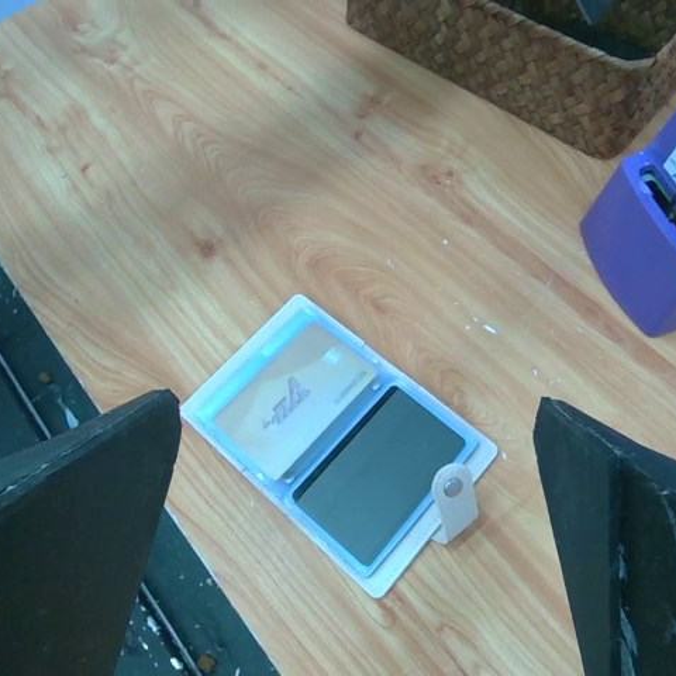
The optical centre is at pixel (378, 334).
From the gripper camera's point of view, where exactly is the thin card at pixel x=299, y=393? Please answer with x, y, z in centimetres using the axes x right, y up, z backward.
-4.6, -3.4, -35.1
